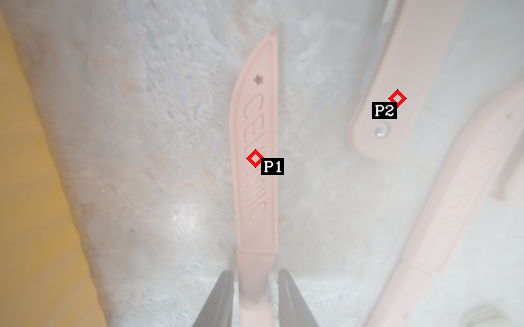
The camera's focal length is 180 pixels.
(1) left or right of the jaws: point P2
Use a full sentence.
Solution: To bring the tool in line with point P2, nudge it right.
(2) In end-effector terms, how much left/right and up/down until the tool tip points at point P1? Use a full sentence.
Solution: Depth aside, aligning with point P1 needs a move of 1 millimetre to the left and 58 millimetres up.
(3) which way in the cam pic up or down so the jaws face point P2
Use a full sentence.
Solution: In image space, the end effector points at point P2 after moving up.
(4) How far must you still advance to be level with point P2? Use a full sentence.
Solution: Looking down the gripper's axis, the fingertips are behind point P2 by 11 millimetres.
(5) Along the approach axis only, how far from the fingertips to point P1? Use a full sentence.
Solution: The approach depth from the fingertips to point P1 is about 8 millimetres.
